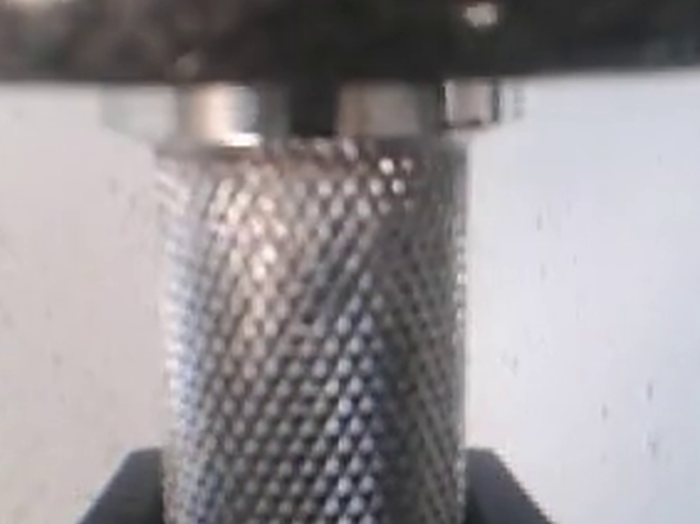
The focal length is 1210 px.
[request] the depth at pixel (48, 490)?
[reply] The depth is 17.3 centimeters.
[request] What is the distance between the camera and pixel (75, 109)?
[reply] About 17.5 centimeters.
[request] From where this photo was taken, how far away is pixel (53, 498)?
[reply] Depth: 17.3 centimeters.
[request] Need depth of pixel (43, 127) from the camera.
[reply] About 17.3 centimeters from the camera.
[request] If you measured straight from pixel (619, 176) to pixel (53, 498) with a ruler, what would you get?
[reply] The distance is about 10.1 centimeters.
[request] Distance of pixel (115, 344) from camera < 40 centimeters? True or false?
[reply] True.
